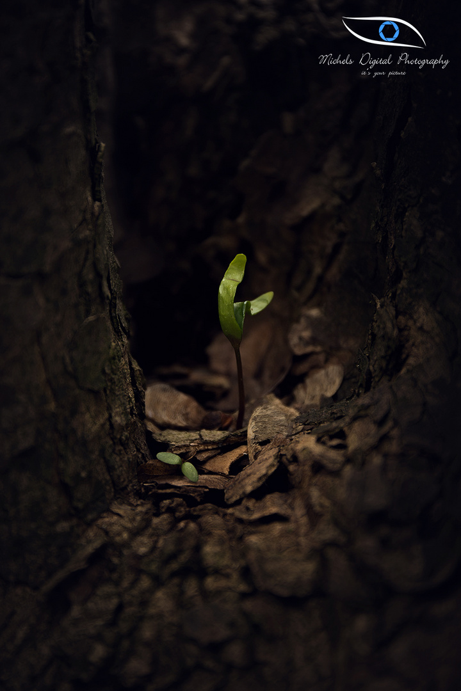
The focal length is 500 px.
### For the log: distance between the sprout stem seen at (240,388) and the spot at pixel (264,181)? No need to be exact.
8 cm.

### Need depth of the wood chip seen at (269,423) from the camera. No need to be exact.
12 cm.

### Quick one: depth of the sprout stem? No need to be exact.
14 cm.

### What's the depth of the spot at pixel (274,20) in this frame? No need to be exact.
17 cm.

